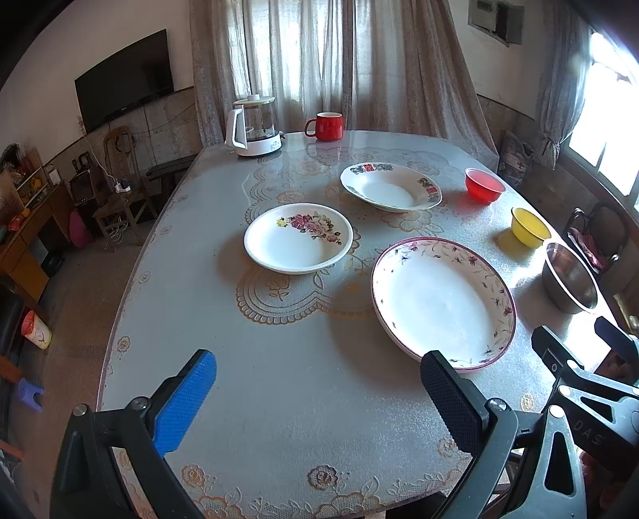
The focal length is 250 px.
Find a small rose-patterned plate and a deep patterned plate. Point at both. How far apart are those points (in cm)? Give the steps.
Small rose-patterned plate: pixel (298, 238), depth ≈ 36.6 cm
Deep patterned plate: pixel (390, 192), depth ≈ 46.5 cm
Offset across the image ≈ 21.3 cm
Depth offset = 46.5 − 36.6 = 9.9 cm
Distance = √(offset across the image² + depth offset²) = √(21.3² + 9.9²) = 23.5 cm
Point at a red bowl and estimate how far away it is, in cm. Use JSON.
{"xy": [484, 191], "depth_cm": 42.3}
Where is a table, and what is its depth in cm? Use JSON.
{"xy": [280, 399], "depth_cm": 21.8}
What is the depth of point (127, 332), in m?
0.259
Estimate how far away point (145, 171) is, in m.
1.619
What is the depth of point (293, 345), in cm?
25.8
